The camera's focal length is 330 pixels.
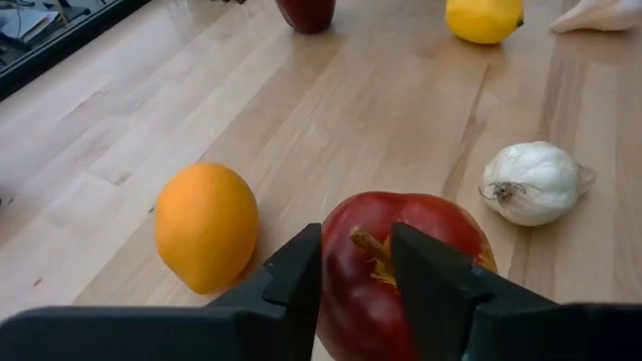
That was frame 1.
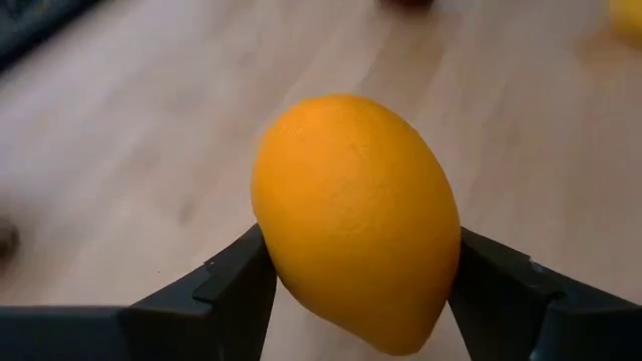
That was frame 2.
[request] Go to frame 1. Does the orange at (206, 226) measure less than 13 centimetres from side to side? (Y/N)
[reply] Y
